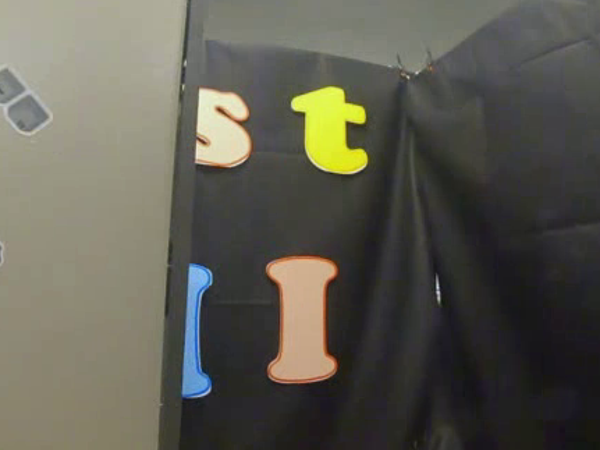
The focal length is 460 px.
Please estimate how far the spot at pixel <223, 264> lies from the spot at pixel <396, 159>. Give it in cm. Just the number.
54.7
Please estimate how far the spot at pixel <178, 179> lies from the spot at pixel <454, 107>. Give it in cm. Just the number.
82.0
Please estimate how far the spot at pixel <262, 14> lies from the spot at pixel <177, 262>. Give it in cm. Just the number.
112.6
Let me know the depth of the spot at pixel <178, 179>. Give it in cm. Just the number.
38.5
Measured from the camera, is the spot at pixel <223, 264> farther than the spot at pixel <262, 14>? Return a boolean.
false
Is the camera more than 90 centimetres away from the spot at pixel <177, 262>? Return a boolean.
false
